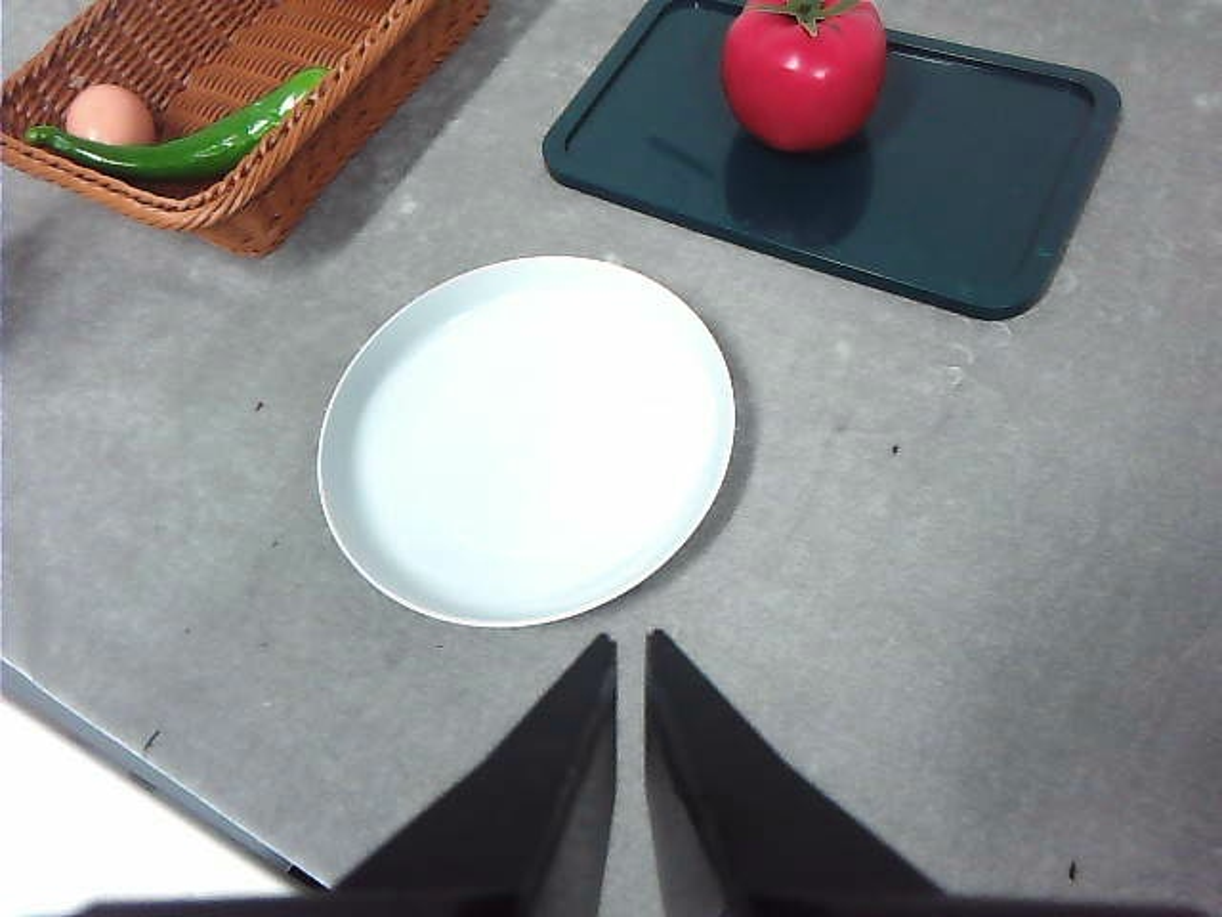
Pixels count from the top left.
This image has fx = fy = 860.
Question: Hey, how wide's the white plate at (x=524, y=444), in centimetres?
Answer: 18.5 cm

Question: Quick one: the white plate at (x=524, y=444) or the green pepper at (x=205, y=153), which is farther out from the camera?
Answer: the green pepper

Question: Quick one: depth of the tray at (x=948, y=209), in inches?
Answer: 16.5 in

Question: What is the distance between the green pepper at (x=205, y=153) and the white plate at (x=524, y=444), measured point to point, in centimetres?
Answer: 25.2 cm

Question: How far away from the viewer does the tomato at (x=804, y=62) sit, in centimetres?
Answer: 39.7 cm

